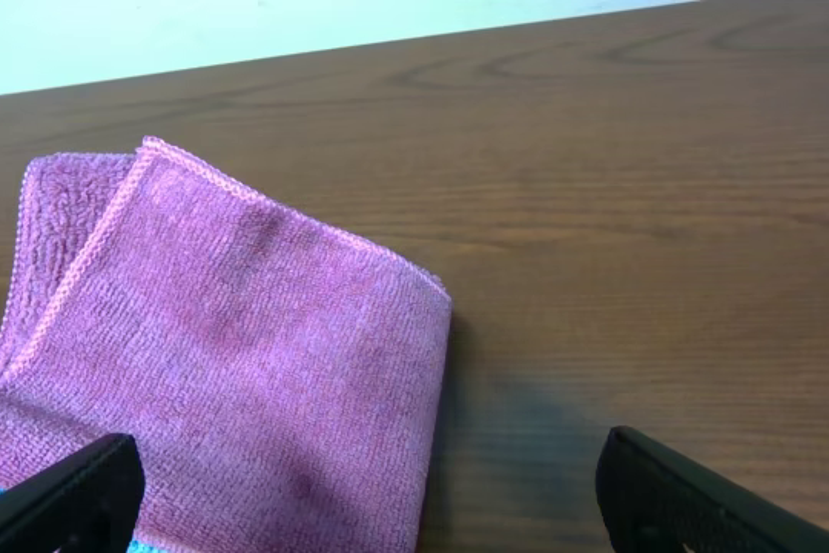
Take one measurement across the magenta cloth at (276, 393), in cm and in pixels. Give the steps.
Real size: about 15.5 cm
Edges: (11, 286), (428, 455)
Size in the image = sqrt((428 - 11)^2 + (455 - 286)^2) = 450 px
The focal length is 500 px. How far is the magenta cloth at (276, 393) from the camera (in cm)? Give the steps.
Depth = focal length * real size / size in the image = 500 * 15.5 / 450 = 17.2 cm
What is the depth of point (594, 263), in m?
0.292
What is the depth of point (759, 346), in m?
0.239
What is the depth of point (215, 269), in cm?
16.9
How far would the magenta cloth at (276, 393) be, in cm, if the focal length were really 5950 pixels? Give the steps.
Depth = focal length * real size / size in the image = 5950 * 15.5 / 450 = 204.9 cm
